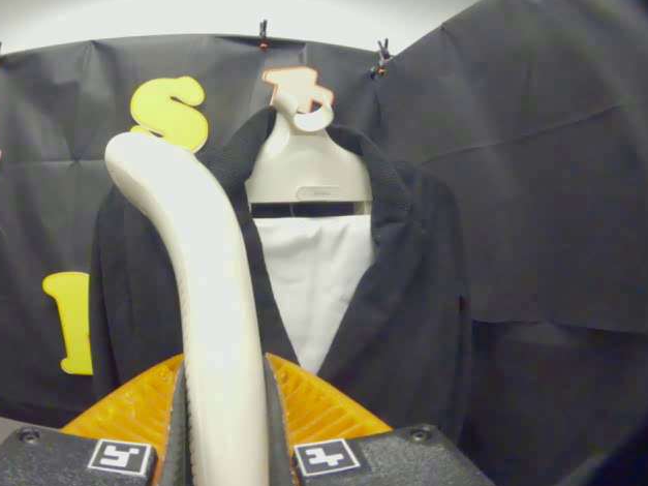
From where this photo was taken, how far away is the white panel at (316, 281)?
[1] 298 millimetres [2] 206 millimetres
1
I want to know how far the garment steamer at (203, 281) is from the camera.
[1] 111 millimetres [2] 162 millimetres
1
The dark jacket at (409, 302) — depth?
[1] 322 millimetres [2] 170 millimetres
1
